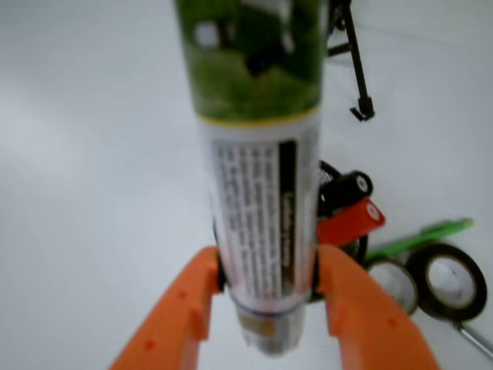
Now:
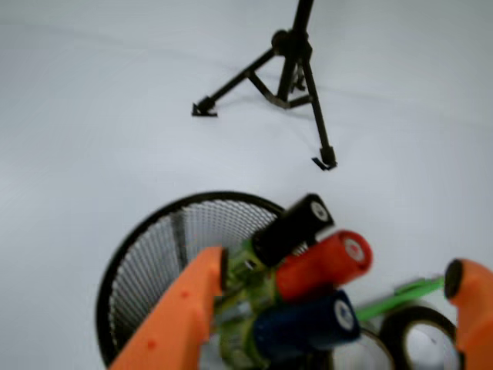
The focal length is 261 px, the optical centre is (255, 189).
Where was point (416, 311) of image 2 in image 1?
[440, 248]
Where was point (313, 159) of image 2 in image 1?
[351, 109]
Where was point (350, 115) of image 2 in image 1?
[392, 58]
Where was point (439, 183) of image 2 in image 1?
[480, 128]
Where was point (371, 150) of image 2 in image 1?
[412, 97]
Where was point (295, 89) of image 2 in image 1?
[334, 28]
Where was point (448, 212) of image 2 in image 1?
[485, 158]
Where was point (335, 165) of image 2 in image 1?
[372, 114]
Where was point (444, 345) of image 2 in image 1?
[462, 276]
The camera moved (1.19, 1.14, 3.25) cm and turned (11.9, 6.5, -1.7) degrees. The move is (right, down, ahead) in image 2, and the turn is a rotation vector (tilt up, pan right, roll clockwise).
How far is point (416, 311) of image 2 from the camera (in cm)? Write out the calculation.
Same point in image 1: (440, 248)
Lens distortion: small
With the camera's turn undone = (440, 248) rotated by (-11.9, -6.5, 1.7) degrees = (407, 307)
Parallax in x = 407 − 416 = -9 px, too small to triangulate
Estimated depth ≈ 19.9 cm
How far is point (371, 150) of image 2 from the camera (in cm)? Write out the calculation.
Same point in image 1: (412, 97)
Lens distortion: small
With the camera's turn undone = (412, 97) rotated by (-11.9, -6.5, 1.7) degrees = (370, 162)
Parallax in y = 162 − 150 = 12 px
Pixels from centre = 162 − 189 = -27 px
Depth = (focal length × move down − pixels from centre × move ahead) ÷ parallax = (261 × 1.14 − (-27) × 3.25) ÷ 12 = (297.54 − (-87.75)) ÷ 12 = 385.29 ÷ 12 = 32.1 cm
